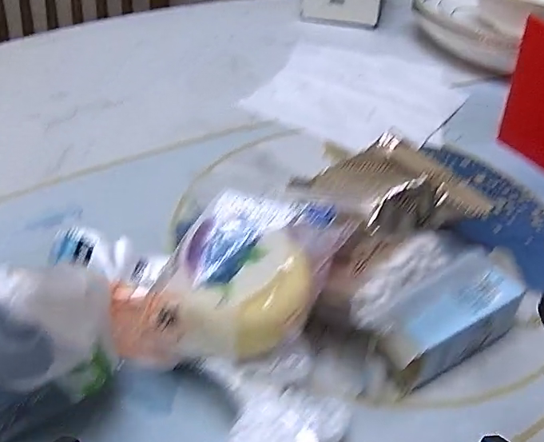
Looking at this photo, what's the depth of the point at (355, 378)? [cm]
26.3
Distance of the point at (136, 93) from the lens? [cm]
48.5
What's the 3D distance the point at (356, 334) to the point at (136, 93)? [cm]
32.1
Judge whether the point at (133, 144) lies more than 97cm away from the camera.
no
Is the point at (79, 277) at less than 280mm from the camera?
yes
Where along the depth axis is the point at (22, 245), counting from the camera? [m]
0.330
